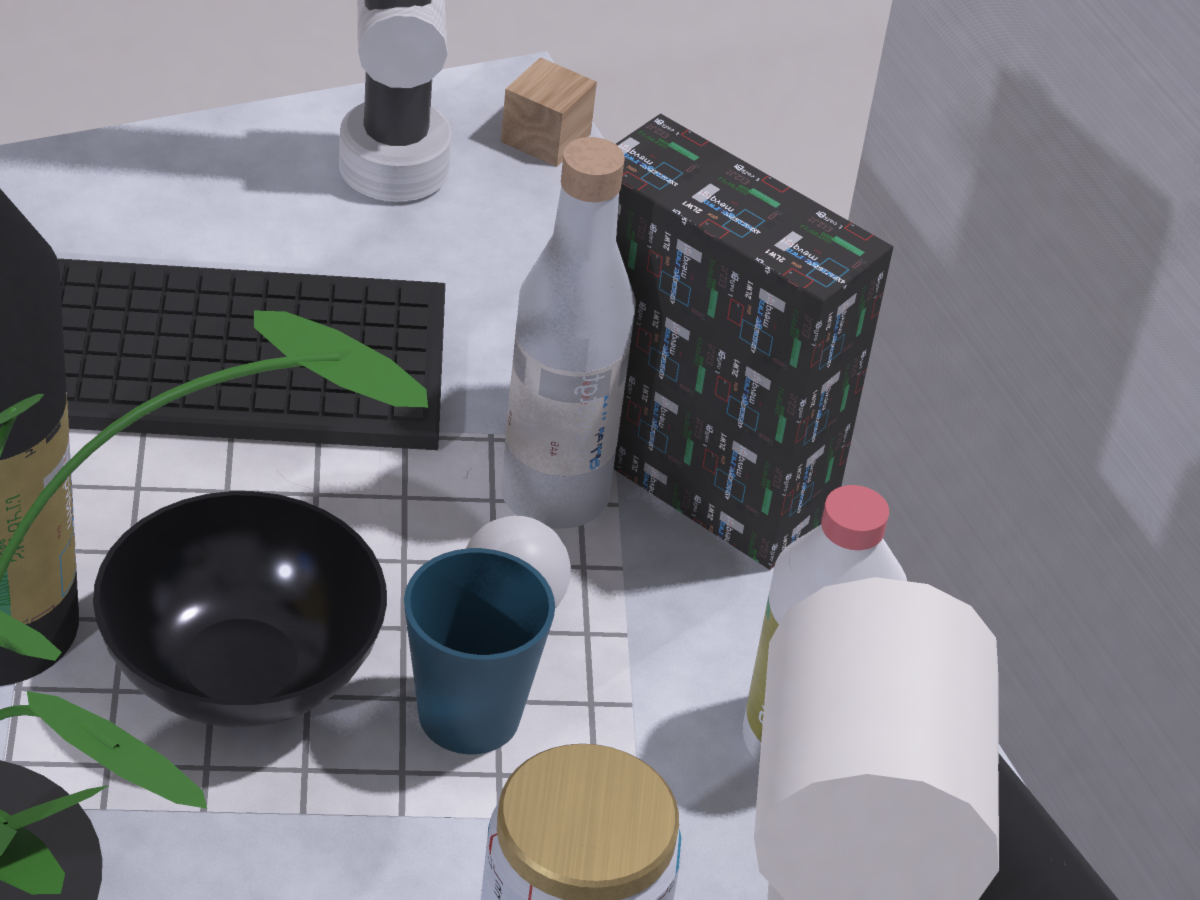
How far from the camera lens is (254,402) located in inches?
59.28

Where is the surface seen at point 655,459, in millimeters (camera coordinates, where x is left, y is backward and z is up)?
(-30, -1486, -5)

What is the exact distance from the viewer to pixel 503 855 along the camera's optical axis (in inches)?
45.91

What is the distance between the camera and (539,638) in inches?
51.45

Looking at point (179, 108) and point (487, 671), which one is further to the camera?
point (179, 108)

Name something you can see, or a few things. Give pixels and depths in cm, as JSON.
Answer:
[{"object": "cup", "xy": [477, 622], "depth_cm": 137.0}, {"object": "bottle", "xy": [571, 351], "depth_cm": 138.8}]

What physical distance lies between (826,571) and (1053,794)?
70.1 cm

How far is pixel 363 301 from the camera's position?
1.575 metres

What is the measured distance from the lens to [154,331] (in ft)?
5.037

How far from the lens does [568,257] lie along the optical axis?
136.6 centimetres

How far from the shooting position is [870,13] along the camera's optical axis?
2.981 meters

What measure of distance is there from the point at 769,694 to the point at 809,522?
0.442m

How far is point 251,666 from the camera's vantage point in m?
1.382

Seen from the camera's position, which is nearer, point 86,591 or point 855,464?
point 86,591

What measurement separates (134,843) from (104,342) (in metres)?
0.337

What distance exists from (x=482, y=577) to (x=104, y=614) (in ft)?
0.612

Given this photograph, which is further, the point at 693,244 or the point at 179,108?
the point at 179,108

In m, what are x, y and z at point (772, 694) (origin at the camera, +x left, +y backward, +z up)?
(-0.066, -1.040, -0.093)
